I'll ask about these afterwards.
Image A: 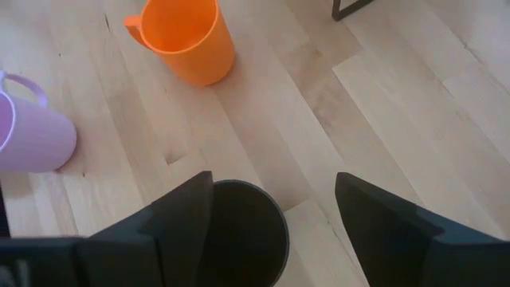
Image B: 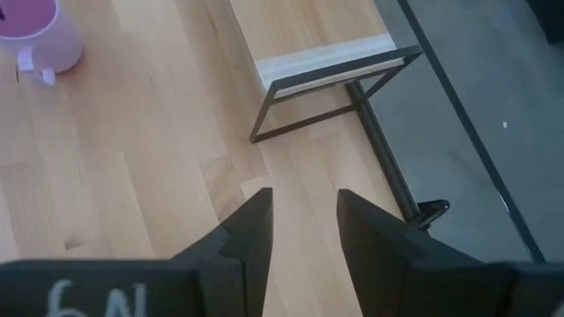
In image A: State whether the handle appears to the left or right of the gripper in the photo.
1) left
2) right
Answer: 1) left
